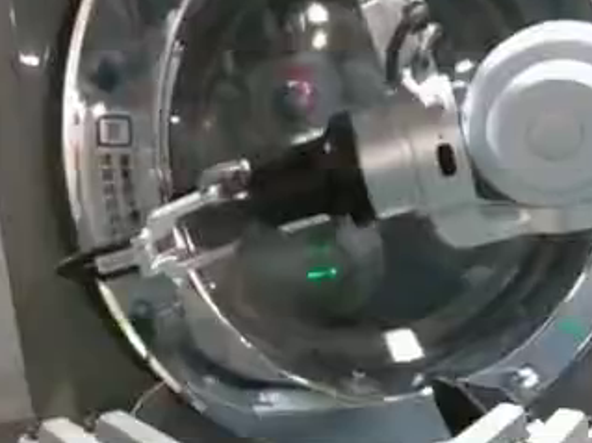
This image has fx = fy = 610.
Looking through the camera, the surface at (130,110) is about 44.6 cm away.
Looking through the camera, the surface at (477,180) is about 32.9 cm away.
Looking through the camera, the surface at (414,314) is about 53.4 cm away.
Looking through the camera, the surface at (451,193) is about 33.0 cm away.
Looking through the camera, the surface at (141,54) is about 44.7 cm away.
Looking through the camera, the surface at (379,197) is about 34.0 cm away.
Measured from the camera, the surface at (494,217) is 34.1 cm away.
The direct distance between the surface at (477,180) and the surface at (141,54) works out to 25.9 cm.
